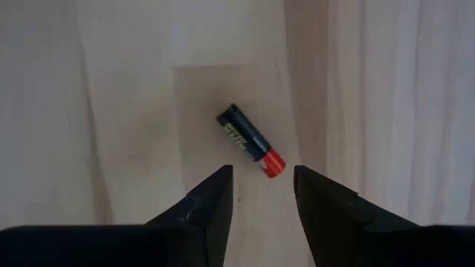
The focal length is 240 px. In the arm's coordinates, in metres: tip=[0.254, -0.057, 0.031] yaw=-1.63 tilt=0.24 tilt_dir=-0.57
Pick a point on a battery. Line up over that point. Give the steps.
Battery: at (233, 121)
Spot straight below the gripper: (252, 160)
Error right in the image ≈ -0.010 m
Error up in the image ≈ 0.021 m
Image right, in the arm's axes = (cos(yaw), sin(yaw)) = (cos(-1.63), sin(-1.63)) = (-0.059, -0.998)
Image up, in the arm's axes = (-sin(yaw), cos(yaw)) = (0.998, -0.059)
Move = error right * image right + error up * image up = -0.010 * (-0.059, -0.998) + 0.021 * (0.998, -0.059) = (0.022, 0.009) m
Goal = tip + move = (0.254, -0.057) + (0.022, 0.009) = (0.276, -0.048) m
Distance to move = sqrt(0.022^2 + 0.009^2) = 0.024 m
Already lined up (within 0.02 m)? 0.024 >= 0.02, so no
